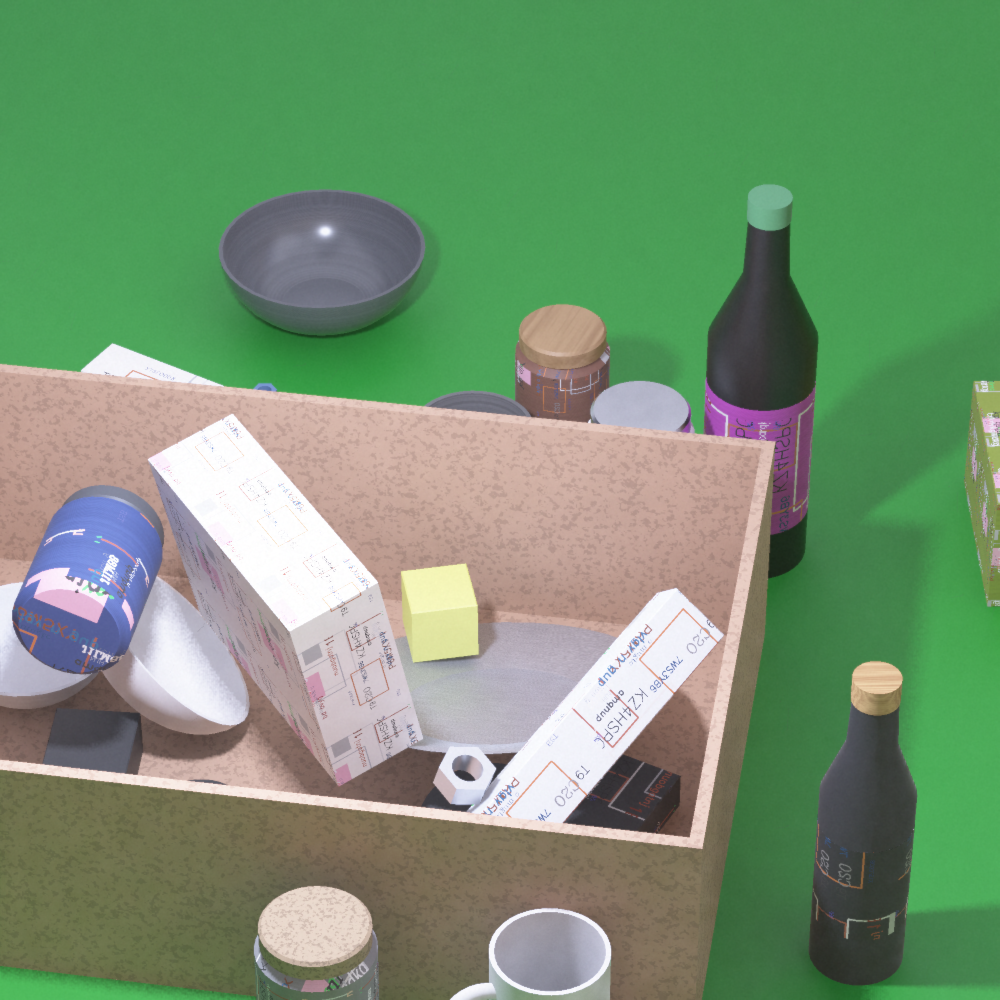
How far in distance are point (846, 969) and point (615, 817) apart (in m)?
0.187

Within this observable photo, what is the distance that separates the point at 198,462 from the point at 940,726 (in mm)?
543

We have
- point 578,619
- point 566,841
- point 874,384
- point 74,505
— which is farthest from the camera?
point 874,384

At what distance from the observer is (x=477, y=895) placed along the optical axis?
2.430 meters

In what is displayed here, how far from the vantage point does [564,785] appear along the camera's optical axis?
2.503m

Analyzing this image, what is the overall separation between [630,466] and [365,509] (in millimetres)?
193

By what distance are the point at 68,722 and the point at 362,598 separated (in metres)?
0.293

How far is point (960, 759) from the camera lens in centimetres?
269.0

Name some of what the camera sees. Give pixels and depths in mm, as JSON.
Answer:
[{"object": "bowl", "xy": [322, 260], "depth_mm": 3128}, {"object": "nut", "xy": [470, 765], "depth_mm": 2516}]

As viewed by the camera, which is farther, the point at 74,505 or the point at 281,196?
the point at 281,196

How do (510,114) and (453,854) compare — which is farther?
(510,114)

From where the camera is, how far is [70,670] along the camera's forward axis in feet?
8.421

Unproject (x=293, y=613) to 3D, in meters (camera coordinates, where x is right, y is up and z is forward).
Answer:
(-0.127, -0.070, 2.460)

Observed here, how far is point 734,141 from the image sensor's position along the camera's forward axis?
3.276 metres

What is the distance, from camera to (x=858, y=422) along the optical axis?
2.981 meters

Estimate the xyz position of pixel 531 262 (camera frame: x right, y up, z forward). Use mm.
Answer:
(25, 186, 3142)

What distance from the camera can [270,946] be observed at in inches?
93.31

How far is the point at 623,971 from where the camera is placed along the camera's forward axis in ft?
8.039
